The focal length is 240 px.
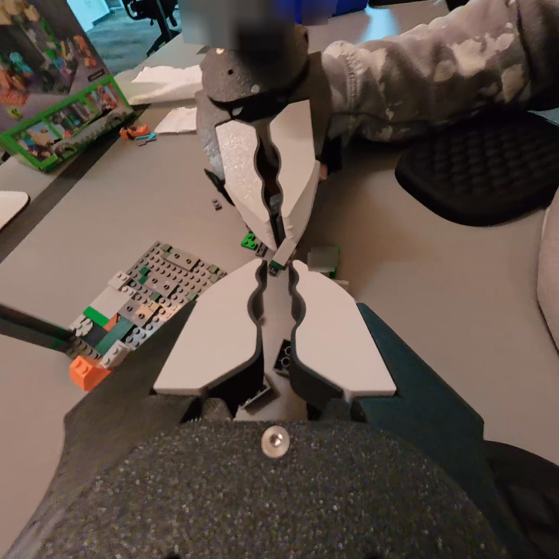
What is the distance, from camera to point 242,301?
0.09 m

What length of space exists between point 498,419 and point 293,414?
0.13 metres

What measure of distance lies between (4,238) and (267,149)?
362mm

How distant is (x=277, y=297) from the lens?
20.9 centimetres

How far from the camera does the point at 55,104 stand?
353 mm

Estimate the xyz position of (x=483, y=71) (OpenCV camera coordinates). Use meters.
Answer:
(0.198, -0.201, 0.229)

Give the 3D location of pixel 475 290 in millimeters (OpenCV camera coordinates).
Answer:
(158, 9, 189)

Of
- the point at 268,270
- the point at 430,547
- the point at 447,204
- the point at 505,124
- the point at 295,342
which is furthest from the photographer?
the point at 505,124

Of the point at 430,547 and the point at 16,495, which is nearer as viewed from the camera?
the point at 430,547

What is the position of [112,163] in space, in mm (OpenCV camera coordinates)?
(-257, -177, 361)

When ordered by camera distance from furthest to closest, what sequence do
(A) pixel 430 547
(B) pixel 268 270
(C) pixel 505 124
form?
(C) pixel 505 124 > (B) pixel 268 270 > (A) pixel 430 547

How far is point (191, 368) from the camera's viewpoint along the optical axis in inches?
2.67

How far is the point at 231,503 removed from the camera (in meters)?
0.04

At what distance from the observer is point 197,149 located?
35.2 cm

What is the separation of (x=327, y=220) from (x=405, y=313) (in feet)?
0.39

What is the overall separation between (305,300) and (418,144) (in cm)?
27.6

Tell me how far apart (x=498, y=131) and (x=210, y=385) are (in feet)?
1.23

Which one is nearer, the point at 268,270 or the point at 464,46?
the point at 268,270

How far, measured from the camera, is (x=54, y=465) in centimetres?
16.2

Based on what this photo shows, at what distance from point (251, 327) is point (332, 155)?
21.3 cm

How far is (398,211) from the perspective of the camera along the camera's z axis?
9.52 inches

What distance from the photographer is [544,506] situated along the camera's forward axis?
11.1 cm

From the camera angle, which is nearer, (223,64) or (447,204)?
(223,64)
